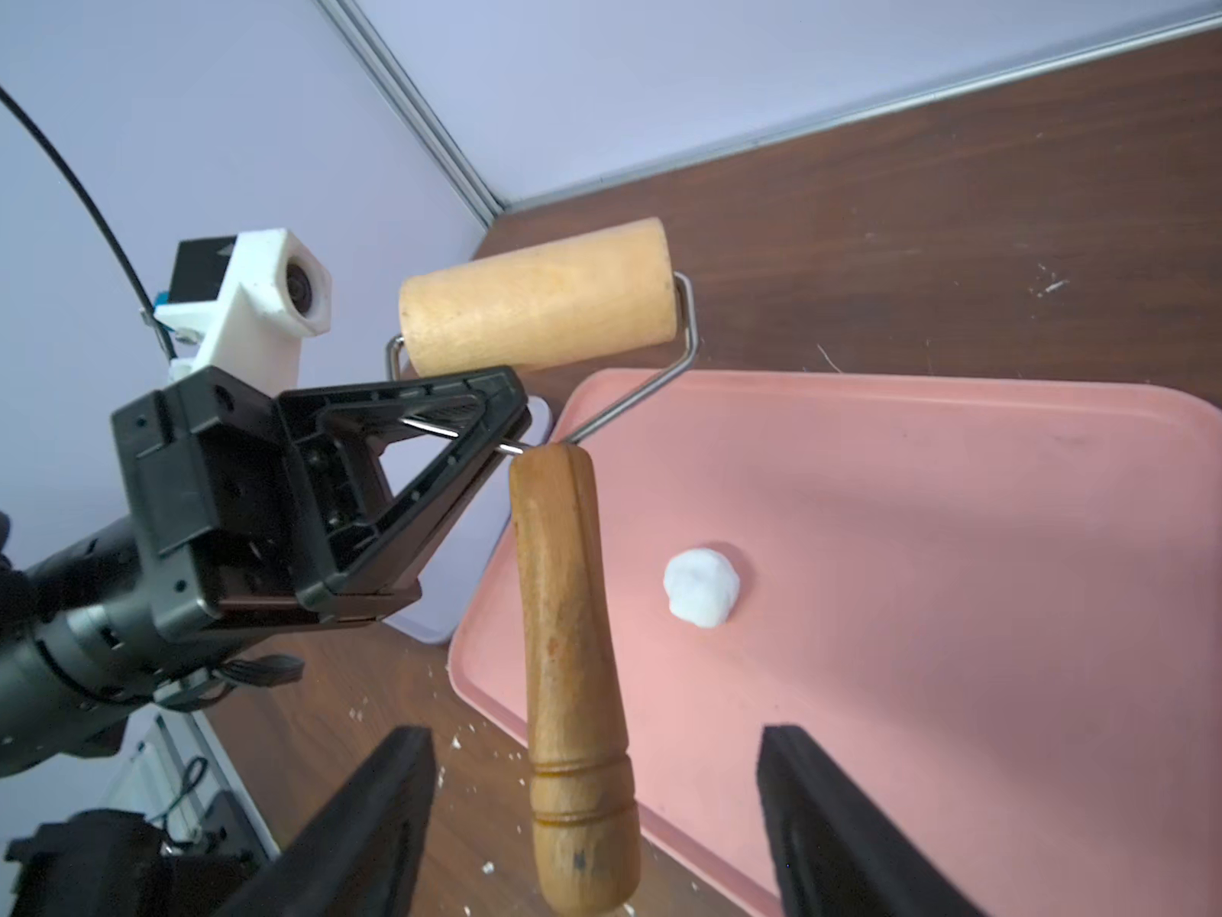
The physical width of the white dough comes out to 5cm.
Looking at the pink tray and the roller near (570, 300), the one further back is the pink tray.
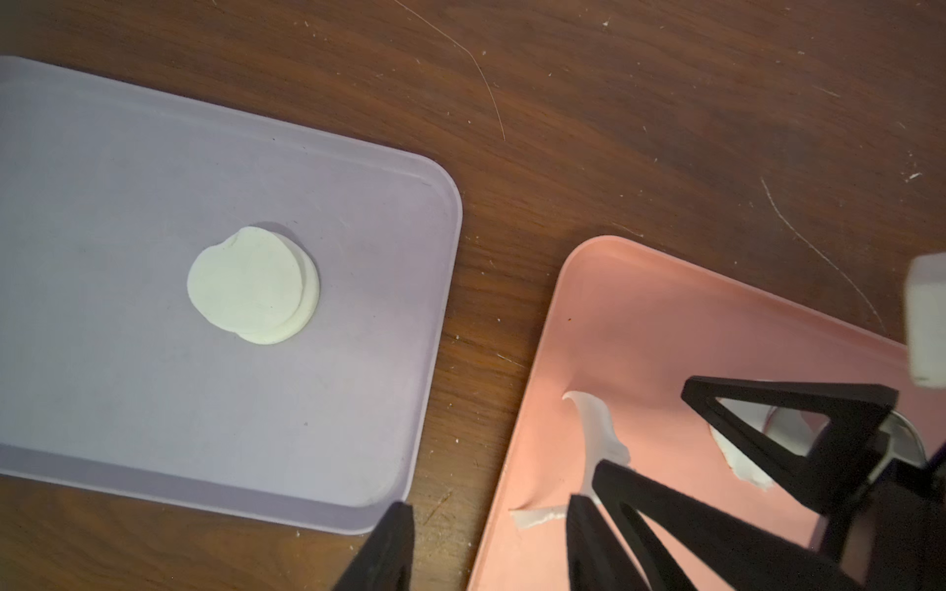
The physical width of the dough near (244, 278) comes out to 7cm.
